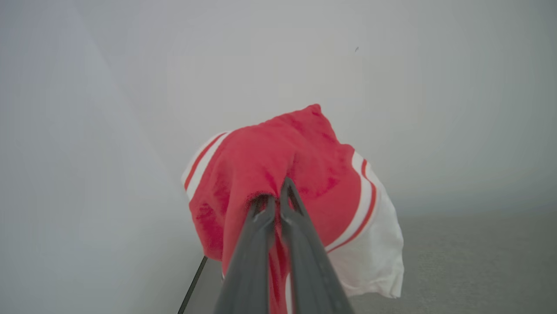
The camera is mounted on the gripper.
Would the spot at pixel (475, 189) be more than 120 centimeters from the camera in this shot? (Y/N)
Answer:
N
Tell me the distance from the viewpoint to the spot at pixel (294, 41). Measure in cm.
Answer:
Roughly 39.5 centimeters from the viewpoint.
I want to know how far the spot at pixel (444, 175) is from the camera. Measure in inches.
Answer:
It's roughly 19.5 inches from the lens.
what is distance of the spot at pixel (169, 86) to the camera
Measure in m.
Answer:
I'd estimate 0.500 meters.
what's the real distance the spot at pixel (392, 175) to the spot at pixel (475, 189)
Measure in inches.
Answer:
About 8.0 inches.
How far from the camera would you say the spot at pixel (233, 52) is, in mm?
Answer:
Close to 427 millimeters.
